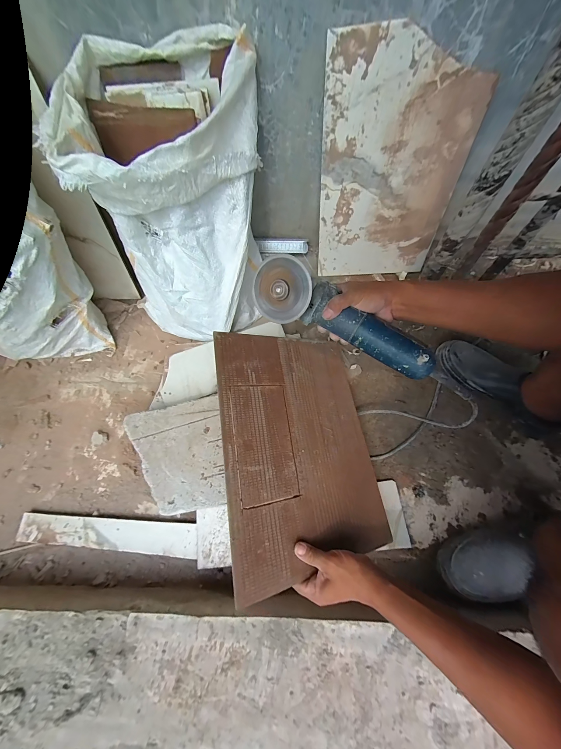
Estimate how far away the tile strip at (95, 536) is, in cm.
49.9
